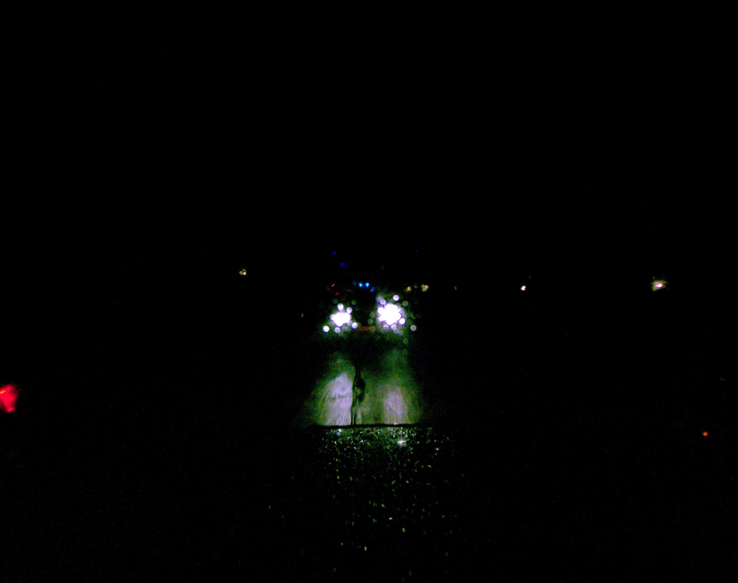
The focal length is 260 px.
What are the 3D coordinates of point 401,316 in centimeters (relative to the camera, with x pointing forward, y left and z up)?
(1613, -193, -139)

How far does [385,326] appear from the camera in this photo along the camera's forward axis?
7.89 m

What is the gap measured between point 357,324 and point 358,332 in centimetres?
38

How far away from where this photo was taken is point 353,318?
7.39m

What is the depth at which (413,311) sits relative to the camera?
19672 millimetres

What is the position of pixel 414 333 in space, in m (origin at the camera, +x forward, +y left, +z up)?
(9.83, -1.67, -1.48)

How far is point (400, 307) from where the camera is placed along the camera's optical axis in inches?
985

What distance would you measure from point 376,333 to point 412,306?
62.8 ft

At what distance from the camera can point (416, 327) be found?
1125 centimetres

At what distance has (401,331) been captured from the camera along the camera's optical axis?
33.6 ft

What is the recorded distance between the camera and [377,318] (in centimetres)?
743

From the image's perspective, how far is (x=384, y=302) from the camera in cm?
911

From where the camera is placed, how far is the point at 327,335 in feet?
33.4

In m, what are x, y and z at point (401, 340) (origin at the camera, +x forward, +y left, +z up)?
(8.54, -1.03, -1.52)

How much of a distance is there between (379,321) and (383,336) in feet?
1.43
